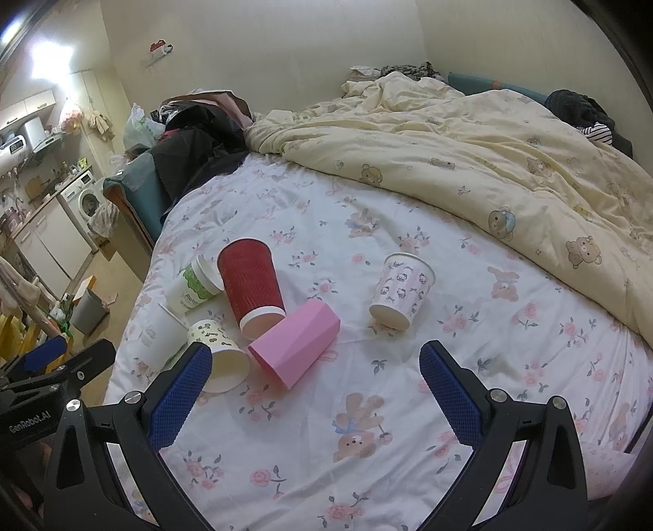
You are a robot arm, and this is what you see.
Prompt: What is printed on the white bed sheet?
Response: Pink flowers and teddy bears

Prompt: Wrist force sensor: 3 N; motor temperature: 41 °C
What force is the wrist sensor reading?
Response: 3 N

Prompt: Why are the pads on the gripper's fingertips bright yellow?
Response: The pads on the gripper's fingertips are blue, not yellow.

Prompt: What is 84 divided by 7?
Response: 84 divided by 7 is 12.

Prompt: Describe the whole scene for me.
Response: Several cups lie and stand on a bed with a floral, bear-patterned sheet, and a bunched-up duvet covers the far side. Dark clothes are piled near the head of the bed, and a kitchen area with a washing machine is visible on the left. Black gripper parts reach in from the bottom of the view.

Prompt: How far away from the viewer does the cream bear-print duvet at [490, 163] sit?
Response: 40.5 centimetres

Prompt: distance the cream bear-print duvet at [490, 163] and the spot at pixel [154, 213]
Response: 82.2 centimetres

